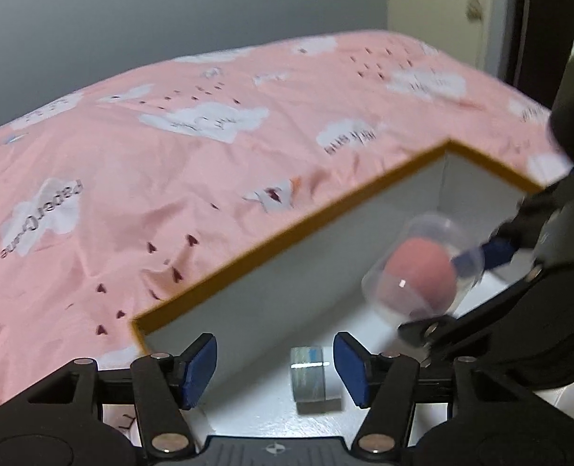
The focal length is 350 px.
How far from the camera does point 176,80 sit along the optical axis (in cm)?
84.2

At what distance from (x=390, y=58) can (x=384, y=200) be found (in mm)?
777

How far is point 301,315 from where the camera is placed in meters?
0.268

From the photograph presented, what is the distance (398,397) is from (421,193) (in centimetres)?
25.3

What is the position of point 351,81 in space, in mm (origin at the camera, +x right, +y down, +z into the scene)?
(159, -374, 799)

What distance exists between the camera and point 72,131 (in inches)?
19.37

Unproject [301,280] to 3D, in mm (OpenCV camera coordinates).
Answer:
(10, 34, 247)

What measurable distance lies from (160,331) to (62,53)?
1.906 m

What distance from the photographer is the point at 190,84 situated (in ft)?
2.630

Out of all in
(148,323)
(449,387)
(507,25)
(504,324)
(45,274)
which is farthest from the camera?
(507,25)

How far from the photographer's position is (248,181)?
0.467 meters

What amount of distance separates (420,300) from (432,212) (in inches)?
6.73

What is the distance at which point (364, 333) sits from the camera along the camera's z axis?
0.277m

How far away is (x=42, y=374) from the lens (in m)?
0.225

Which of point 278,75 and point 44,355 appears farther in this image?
point 278,75

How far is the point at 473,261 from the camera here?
194mm

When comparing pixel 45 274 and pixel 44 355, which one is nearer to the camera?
pixel 44 355
